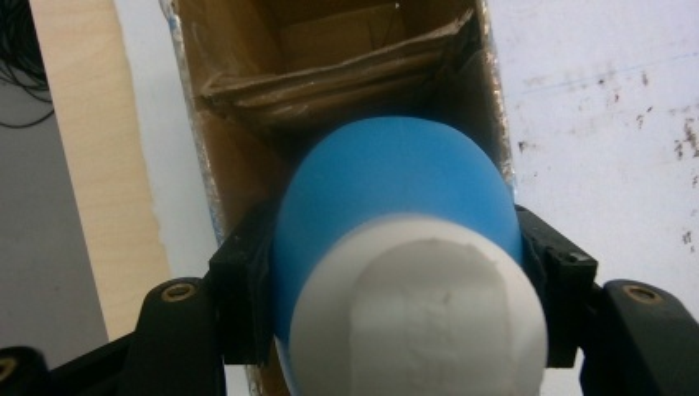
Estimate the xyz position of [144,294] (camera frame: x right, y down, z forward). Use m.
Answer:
(-0.189, 0.088, 0.327)

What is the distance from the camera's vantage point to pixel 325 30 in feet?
0.92

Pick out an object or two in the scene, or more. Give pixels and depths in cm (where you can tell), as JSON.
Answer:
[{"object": "blue bottle", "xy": [396, 190]}, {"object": "box", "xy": [330, 50], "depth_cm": 28.1}, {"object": "white cap", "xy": [421, 322], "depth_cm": 5.4}]

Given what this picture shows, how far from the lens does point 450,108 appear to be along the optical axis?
0.16 meters

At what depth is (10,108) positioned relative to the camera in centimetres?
103.6

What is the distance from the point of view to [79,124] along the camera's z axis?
32.5cm

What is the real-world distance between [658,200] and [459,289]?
311 mm

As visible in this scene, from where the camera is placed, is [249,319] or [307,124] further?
[307,124]

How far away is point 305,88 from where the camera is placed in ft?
0.51

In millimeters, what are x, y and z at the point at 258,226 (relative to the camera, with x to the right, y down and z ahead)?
(-24, 7, 92)

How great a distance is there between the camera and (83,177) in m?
0.33

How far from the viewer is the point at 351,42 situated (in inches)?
11.00

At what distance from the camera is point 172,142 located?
30.5 centimetres

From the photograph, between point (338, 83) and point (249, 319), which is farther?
point (338, 83)

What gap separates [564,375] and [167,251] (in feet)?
1.13

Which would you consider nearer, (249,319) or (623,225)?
(249,319)

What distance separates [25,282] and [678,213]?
1.47 metres

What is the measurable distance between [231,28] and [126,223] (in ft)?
0.77
